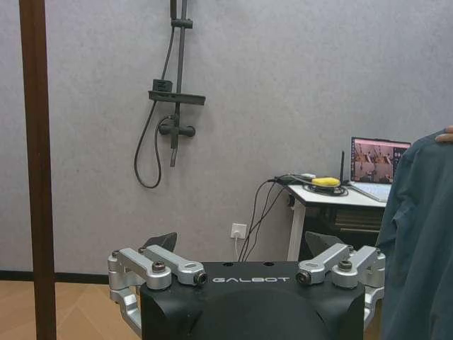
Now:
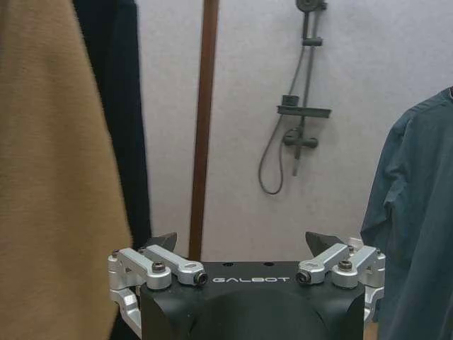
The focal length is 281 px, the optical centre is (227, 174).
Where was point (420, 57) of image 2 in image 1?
[283, 49]
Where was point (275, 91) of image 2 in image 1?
[146, 75]
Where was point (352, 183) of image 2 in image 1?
[230, 171]
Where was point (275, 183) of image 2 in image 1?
[153, 176]
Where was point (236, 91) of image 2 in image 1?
[100, 73]
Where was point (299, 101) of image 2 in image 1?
[172, 87]
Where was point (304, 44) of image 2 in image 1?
[173, 25]
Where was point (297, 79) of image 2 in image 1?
[169, 63]
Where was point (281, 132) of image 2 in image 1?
[156, 120]
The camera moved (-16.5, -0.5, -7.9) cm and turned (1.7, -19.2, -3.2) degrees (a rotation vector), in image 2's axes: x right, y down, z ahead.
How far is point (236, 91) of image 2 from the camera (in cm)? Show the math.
Match in image 1: (100, 73)
Lens distortion: small
Without the rotation = (100, 73) rotated by (-1.7, 19.2, 3.2) degrees = (207, 86)
Shift in x = 207 - 236 = -29 px
Pixels from centre = 207 - 227 = -20 px
Depth = (focal length * move right - pixels from centre * move ahead) / shift = (281 * (-16.5) - (-20) * (-7.9)) / (-29) = (-4636.5 - 158) / (-29) = -4794.5 / (-29) = 165.3 cm
